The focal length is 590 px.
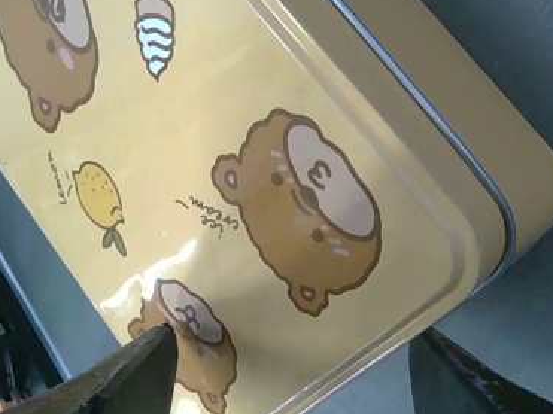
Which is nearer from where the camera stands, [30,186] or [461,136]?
[461,136]

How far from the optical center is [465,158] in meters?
0.102

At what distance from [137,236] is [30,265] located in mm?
217

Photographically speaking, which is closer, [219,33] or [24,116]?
[219,33]

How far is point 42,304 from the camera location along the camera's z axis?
0.342 metres

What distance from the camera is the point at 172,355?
0.141 m

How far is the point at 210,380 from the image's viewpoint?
147mm

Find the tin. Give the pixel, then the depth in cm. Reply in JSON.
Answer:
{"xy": [248, 119], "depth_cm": 11.7}

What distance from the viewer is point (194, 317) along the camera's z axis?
0.475ft

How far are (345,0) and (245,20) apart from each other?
1.9cm

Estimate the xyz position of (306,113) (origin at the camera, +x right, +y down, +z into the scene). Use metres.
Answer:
(0.006, -0.017, 0.108)

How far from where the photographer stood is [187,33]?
121 millimetres

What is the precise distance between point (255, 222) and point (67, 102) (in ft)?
0.220

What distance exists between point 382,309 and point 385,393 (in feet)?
0.281

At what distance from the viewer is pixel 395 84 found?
4.17 inches

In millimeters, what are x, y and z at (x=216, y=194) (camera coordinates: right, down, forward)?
(-13, -3, 128)

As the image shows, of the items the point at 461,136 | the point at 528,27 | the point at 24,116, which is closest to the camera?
the point at 461,136

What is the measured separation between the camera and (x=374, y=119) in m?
0.100
